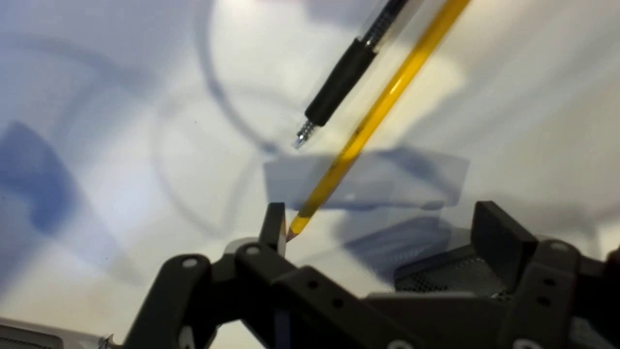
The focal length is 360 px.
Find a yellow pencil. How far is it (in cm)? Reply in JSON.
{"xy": [356, 142], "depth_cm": 16.8}
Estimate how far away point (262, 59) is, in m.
0.15
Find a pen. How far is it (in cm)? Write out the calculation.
Location: (356, 59)
Endpoints: (336, 63), (358, 79)
Size in the image = √((358 - 336)² + (79 - 63)²) = 27 px
True size ≈ 1.1 cm
Distance = focal length · true size / size in the image = 360 · 1.1 / 27 = 14.7 cm
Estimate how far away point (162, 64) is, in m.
0.15
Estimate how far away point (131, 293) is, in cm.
22.3
